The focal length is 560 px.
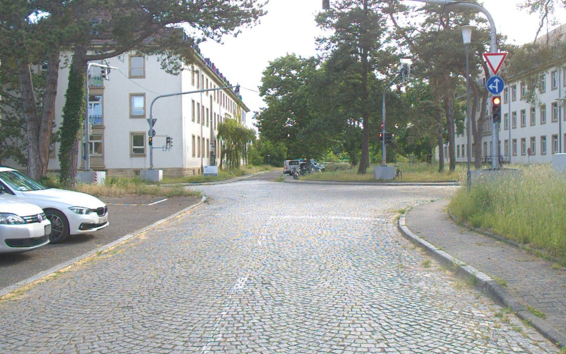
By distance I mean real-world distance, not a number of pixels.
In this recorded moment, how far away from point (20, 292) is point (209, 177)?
42.3 metres

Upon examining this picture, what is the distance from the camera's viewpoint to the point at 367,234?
12215 mm

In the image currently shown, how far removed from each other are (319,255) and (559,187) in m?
4.77

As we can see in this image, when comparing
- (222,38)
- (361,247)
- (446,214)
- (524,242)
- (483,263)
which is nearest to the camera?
(483,263)

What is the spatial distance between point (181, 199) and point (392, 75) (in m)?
22.7

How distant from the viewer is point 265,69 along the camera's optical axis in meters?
63.9

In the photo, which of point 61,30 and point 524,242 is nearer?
point 524,242

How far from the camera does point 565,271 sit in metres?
7.15

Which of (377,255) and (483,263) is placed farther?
(377,255)

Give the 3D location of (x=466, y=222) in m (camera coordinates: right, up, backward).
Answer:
(4.19, -0.98, -12.61)

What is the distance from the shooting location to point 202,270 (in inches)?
325

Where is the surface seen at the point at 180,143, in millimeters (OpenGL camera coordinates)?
(-9547, 2972, -52329)

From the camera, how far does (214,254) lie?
9.65 meters

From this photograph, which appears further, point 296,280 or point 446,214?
point 446,214

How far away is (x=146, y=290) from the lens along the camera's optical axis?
7.07m

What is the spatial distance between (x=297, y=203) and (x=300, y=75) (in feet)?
139

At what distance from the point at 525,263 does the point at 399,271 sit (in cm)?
177

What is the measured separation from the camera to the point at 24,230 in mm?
8920

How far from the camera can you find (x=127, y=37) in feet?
78.2

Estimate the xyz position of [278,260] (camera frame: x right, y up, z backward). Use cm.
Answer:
(-6, -126, -891)

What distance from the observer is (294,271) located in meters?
8.03

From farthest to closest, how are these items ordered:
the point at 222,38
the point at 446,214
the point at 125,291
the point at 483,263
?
the point at 222,38
the point at 446,214
the point at 483,263
the point at 125,291

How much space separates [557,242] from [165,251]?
258 inches
